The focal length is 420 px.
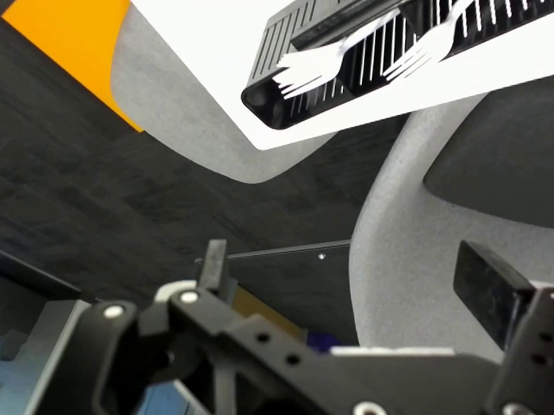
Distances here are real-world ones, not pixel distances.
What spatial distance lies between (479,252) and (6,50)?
1.867m

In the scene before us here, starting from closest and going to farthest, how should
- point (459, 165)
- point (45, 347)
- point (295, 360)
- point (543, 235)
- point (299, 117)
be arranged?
1. point (295, 360)
2. point (299, 117)
3. point (459, 165)
4. point (543, 235)
5. point (45, 347)

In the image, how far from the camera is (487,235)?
107.4cm

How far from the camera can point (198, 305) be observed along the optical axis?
11.1 cm

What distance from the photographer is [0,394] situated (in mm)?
4518

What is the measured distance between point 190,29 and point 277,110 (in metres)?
0.151

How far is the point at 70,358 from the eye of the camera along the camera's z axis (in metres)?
0.090

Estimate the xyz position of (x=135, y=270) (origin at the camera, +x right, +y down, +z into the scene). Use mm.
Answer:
(-1197, 529, 3526)

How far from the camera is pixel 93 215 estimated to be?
8.853 feet

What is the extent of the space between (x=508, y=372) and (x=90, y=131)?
6.784 ft

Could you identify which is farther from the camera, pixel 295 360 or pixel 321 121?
pixel 321 121

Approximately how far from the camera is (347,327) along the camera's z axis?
382.0cm

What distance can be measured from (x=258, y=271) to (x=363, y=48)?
9.003ft

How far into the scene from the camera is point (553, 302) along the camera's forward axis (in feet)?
0.380

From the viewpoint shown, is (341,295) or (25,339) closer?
(341,295)

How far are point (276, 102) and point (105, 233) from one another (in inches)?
110.04

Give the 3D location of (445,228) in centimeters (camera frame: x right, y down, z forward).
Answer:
(41.6, 5.2, 106.5)

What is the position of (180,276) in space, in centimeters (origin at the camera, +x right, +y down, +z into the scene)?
(-79.5, 57.0, 346.5)

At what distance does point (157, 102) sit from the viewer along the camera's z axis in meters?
1.021

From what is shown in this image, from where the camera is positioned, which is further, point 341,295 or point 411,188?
point 341,295

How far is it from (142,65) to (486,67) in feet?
2.387

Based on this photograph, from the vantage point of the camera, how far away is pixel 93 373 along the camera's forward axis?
8.6 centimetres

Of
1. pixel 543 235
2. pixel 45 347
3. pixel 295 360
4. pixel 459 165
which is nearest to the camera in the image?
pixel 295 360
